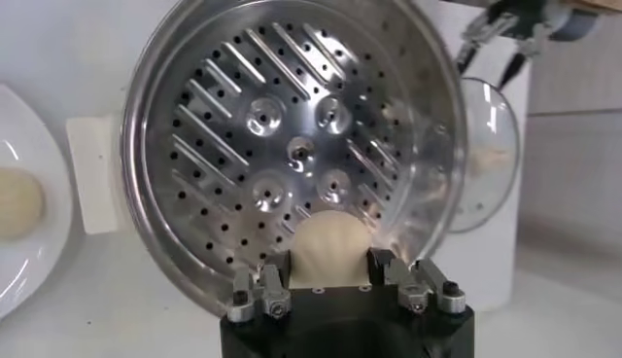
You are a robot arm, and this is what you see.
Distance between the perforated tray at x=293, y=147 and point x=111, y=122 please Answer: 0.16 m
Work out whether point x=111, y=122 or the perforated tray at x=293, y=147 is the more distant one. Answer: the perforated tray at x=293, y=147
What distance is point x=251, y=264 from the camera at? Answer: 0.32 m
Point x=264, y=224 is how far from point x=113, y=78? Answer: 0.26 m
